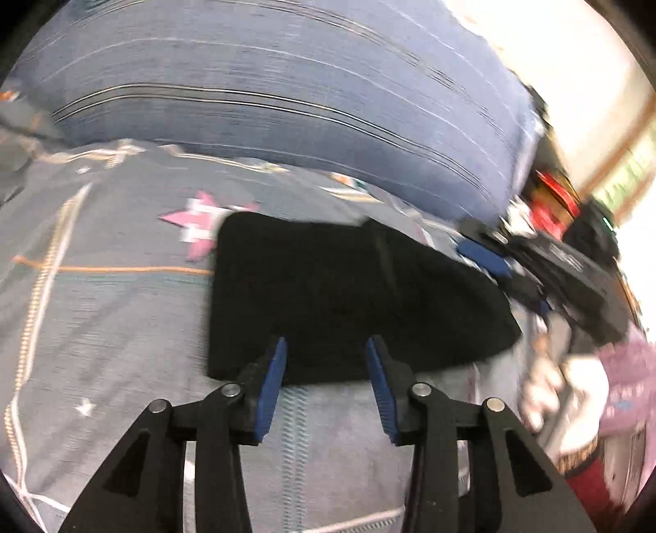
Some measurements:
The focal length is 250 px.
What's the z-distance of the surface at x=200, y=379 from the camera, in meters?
0.142
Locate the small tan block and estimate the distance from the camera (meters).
Not found.
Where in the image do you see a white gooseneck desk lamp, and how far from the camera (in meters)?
Not in the image.
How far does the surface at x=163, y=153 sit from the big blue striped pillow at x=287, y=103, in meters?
0.183
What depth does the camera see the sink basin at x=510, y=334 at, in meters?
Can't see any sink basin.
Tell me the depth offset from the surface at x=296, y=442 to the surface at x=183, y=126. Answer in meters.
0.113
